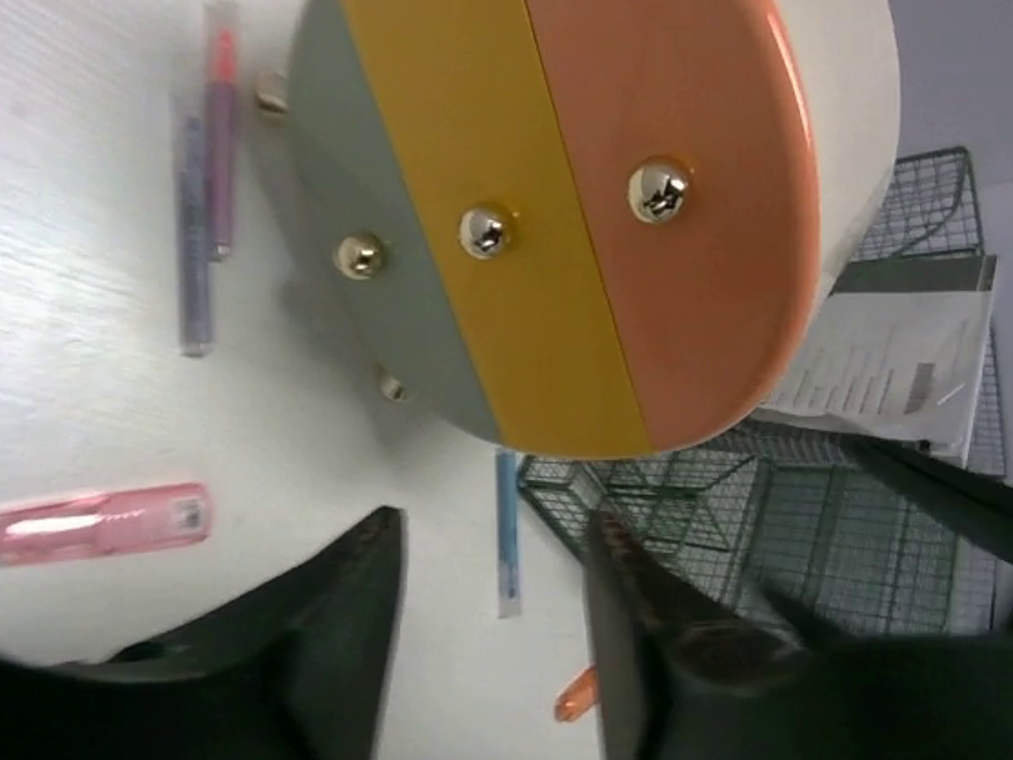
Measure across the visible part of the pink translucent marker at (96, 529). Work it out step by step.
Physical size ≈ 2.4 cm
Opposite edges: (92, 496), (99, 554)
Size in the image = √((99 − 92)² + (554 − 496)²) = 58 px
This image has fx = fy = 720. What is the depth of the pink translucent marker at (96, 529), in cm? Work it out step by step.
Distance = focal length × physical size ÷ size in the image = 720 × 2.4 ÷ 58 = 29.8 cm
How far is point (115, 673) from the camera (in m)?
0.07
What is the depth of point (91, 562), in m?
0.30
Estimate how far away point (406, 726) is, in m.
0.43
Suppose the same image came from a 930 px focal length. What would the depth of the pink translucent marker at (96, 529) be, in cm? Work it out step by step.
Distance = focal length × physical size ÷ size in the image = 930 × 2.4 ÷ 58 = 38.5 cm
